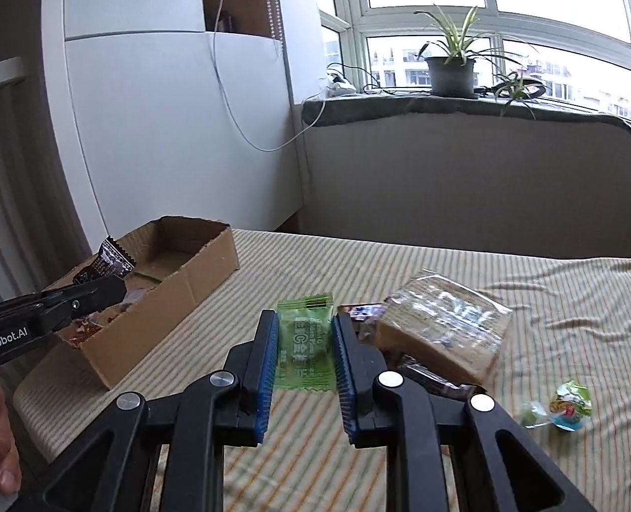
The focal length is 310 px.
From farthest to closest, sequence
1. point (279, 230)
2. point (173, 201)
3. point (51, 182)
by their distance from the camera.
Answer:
point (279, 230) → point (173, 201) → point (51, 182)

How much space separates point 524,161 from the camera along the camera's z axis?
1.984 feet

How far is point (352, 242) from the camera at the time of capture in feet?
1.44

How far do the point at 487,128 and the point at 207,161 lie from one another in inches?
25.43

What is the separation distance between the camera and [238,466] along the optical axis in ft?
0.57

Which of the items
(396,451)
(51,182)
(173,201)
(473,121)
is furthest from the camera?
(473,121)

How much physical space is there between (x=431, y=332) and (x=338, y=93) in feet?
3.19

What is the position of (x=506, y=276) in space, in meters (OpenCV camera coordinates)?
(0.237, 0.027, 0.326)

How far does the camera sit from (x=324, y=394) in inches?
9.01

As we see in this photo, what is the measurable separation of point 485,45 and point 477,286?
1371mm

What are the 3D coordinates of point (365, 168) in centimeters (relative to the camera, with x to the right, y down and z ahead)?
(13.6, -23.7, 80.3)

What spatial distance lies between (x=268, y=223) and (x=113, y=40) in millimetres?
582

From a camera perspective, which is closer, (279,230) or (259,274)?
(259,274)

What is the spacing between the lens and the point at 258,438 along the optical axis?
0.07 m

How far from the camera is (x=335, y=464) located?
0.17 m

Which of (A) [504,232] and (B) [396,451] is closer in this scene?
(B) [396,451]

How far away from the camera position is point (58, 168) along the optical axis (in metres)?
0.29

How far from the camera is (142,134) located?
1.321 feet

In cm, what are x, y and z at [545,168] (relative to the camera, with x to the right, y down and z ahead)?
(58.1, -20.9, 58.6)

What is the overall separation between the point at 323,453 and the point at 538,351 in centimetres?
21.4

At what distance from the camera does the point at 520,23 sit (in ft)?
2.82

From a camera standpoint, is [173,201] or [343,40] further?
[343,40]

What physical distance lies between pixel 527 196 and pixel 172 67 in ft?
2.77
